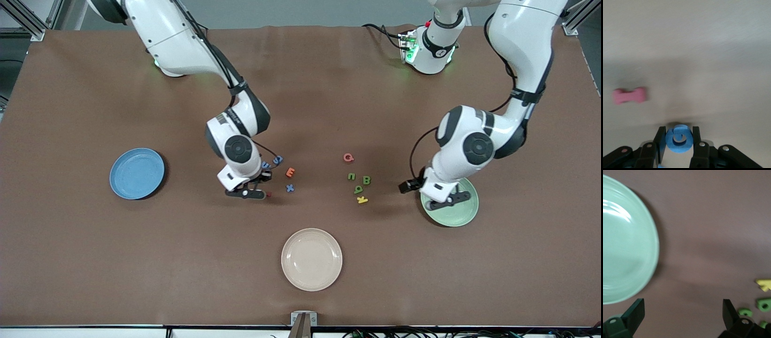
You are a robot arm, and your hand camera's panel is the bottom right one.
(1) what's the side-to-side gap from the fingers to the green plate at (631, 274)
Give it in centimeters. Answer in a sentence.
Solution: Relative to the jaws, the side-to-side position of the green plate at (631, 274) is 9.2 cm left.
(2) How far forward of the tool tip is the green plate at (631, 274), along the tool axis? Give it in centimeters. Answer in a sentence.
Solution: Along where the gripper points, the separation between its tips and the green plate at (631, 274) is 6.9 cm.
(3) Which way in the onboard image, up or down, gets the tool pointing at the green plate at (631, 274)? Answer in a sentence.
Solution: In image space, the end effector points at the green plate at (631, 274) after moving up.
